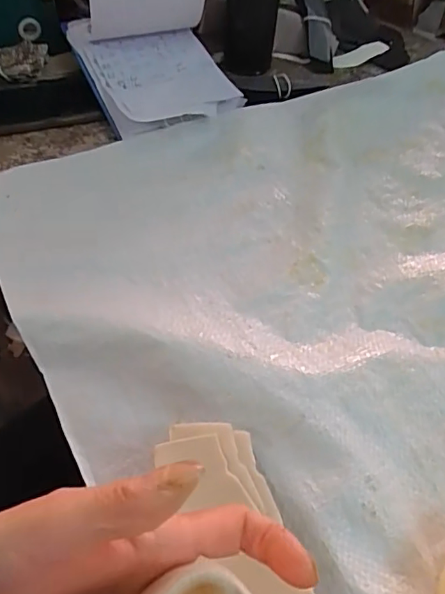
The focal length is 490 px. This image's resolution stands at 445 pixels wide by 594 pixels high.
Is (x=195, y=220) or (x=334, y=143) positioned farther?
(x=334, y=143)

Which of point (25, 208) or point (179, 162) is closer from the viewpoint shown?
point (25, 208)

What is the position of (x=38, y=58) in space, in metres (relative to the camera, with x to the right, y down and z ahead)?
(-0.209, -0.270, 0.545)

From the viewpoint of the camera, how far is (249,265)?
1.349 feet

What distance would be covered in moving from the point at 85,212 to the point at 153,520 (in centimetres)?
32.8

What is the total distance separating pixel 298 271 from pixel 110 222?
0.170 meters

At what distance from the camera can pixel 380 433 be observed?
31.9 centimetres

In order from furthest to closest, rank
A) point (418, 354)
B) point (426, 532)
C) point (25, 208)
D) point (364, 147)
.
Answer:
1. point (364, 147)
2. point (25, 208)
3. point (418, 354)
4. point (426, 532)

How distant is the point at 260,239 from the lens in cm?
43.7

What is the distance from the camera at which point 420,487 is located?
0.307 meters

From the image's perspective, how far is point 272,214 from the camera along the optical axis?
0.459m

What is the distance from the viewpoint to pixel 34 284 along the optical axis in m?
0.370

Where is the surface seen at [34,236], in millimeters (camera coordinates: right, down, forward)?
(-157, -51, 410)

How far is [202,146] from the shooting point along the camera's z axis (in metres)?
0.507

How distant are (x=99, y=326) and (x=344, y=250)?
0.218 m

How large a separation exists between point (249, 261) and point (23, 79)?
36.9cm

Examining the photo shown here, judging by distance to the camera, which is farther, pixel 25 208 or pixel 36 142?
pixel 36 142

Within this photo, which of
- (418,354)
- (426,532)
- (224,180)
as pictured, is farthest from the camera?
(224,180)

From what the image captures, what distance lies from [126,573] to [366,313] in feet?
0.873

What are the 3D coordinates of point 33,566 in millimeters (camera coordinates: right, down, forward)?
(-62, 87, 168)

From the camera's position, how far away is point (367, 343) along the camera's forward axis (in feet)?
1.205

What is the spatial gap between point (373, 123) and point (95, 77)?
319 millimetres

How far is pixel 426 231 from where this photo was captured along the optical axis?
46.0 centimetres
